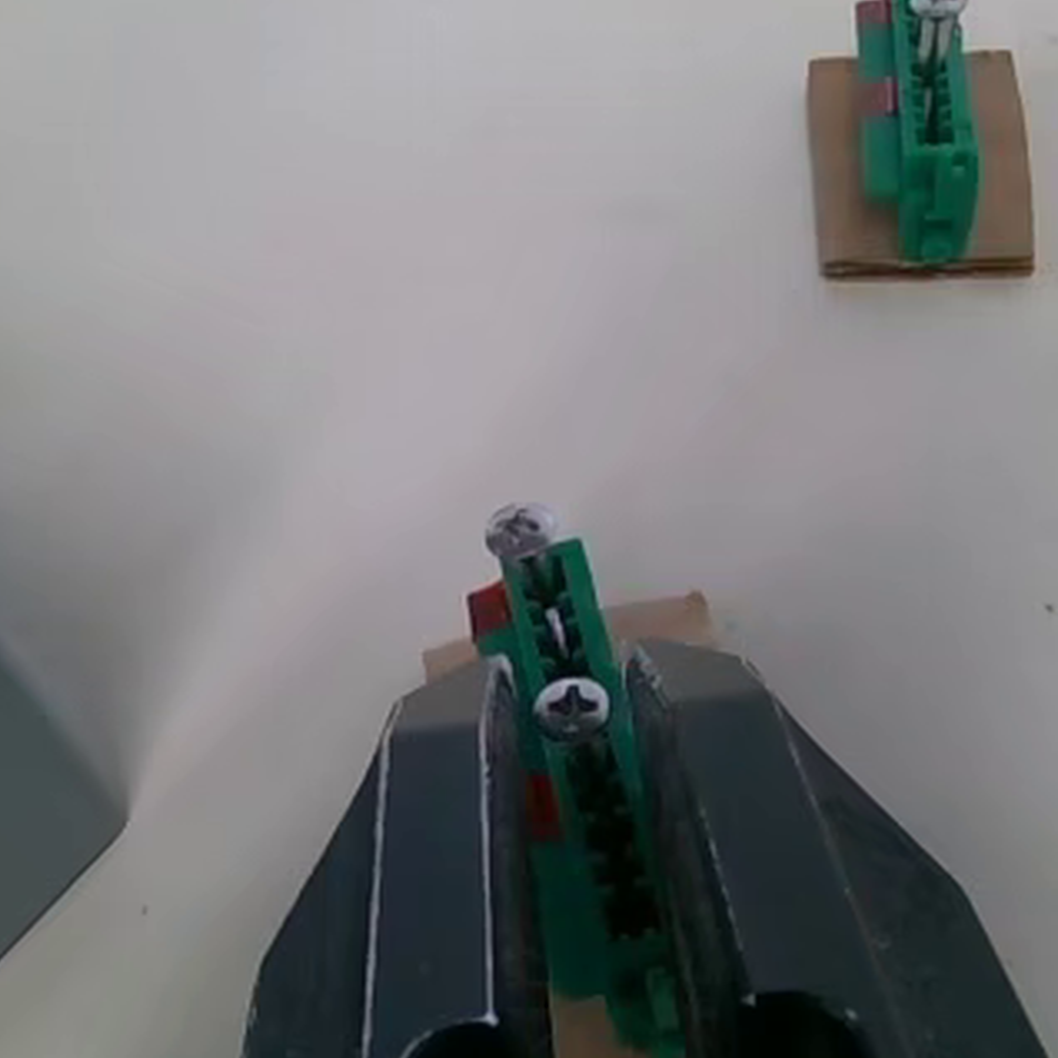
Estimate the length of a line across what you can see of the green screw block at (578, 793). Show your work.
Real size ≈ 4.0 cm
Endpoints: (527, 560), (634, 1044)
Apparent size = √((634 - 527)² + (1044 - 560)²) = 496 px
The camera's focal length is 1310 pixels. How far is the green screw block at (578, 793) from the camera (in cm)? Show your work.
Depth = focal length · real size / apparent size = 1310 · 4.0 / 496 = 10.6 cm
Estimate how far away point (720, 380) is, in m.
0.160
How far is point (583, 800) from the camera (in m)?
0.105
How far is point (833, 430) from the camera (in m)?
0.153
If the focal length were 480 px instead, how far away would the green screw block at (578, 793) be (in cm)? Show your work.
Depth = focal length · real size / apparent size = 480 · 4.0 / 496 = 3.9 cm
